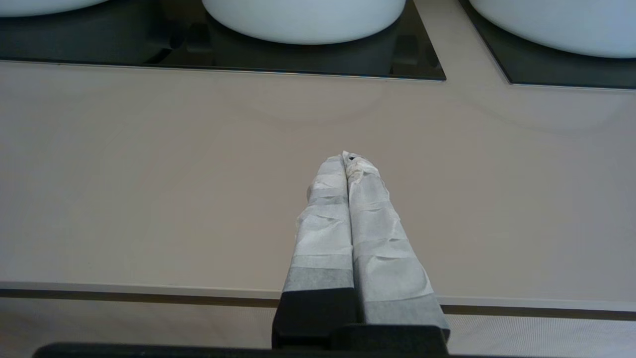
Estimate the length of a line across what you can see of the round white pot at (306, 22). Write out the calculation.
Physical size ~ 22.7 cm
Endpoints: (219, 22), (393, 22)
Size in the image = 393 - 219 = 174 px
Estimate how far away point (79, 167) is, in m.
0.251
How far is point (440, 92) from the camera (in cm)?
33.4
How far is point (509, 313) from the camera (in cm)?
19.7
